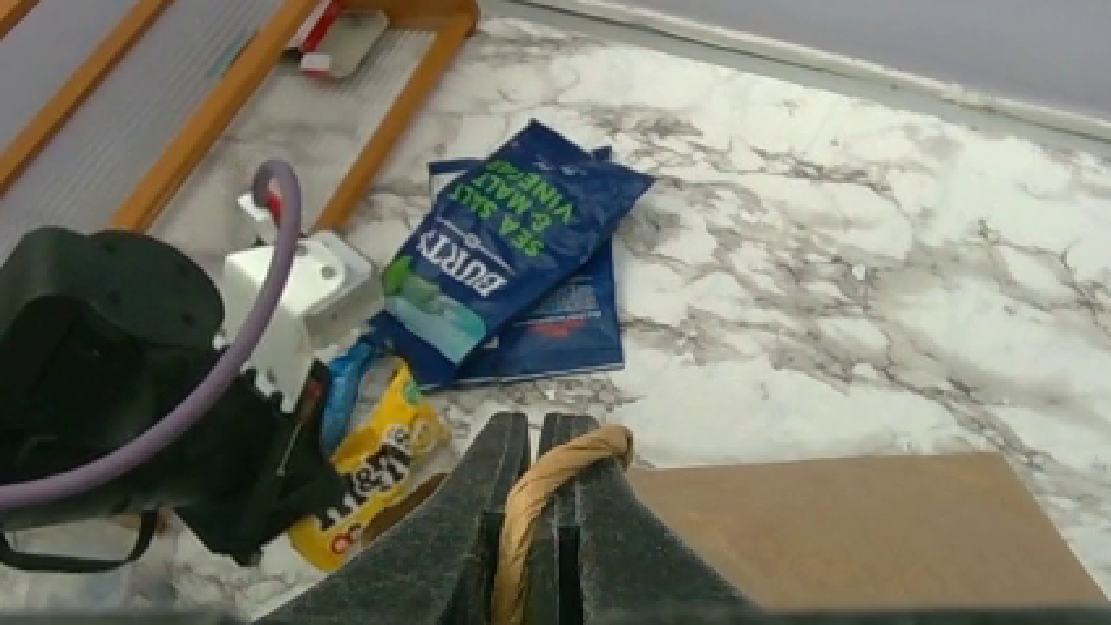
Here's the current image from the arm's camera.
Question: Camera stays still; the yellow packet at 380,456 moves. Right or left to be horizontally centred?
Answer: right

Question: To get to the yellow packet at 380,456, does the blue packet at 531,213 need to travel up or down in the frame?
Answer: down

